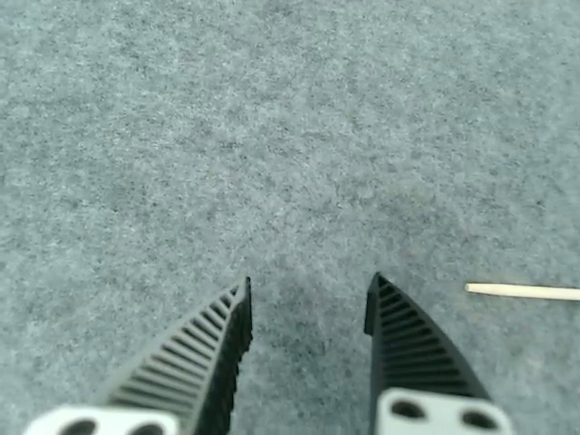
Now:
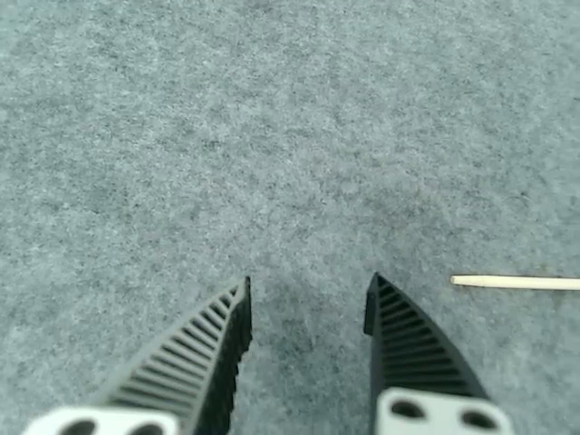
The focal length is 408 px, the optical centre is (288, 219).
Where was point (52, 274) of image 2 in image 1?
[70, 270]
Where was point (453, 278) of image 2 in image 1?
[467, 286]
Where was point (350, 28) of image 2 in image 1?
[369, 33]
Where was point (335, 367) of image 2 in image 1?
[348, 371]
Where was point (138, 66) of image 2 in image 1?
[158, 66]
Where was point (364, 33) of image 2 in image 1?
[383, 38]
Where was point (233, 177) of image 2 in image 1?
[250, 178]
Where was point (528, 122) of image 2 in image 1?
[546, 131]
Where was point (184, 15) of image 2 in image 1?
[204, 17]
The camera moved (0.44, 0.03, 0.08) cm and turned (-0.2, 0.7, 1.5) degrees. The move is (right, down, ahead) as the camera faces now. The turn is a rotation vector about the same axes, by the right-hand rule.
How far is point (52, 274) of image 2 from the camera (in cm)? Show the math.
In image 1: (70, 270)
Lens distortion: small
Corrected for the turn = (70, 270) rotated by (0.2, -0.7, -1.5) degrees = (65, 275)
Disparity in x = 65 - 52 = 13 px
Pixels from centre = 65 - 288 = -223 px
Depth = (focal length * move right - pixels from centre * move ahead) / disparity = (408 * 0.44 - (-223) * 0.08) / 13 = (179.52 - (-17.84)) / 13 = 197.36 / 13 = 15.2 cm
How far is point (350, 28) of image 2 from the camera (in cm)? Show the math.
In image 1: (369, 33)
Lens distortion: small
Corrected for the turn = (369, 33) rotated by (0.2, -0.7, -1.5) degrees = (359, 30)
Disparity in x = 359 - 350 = 9 px, too small to triangulate
Depth by eye: about 21.3 cm
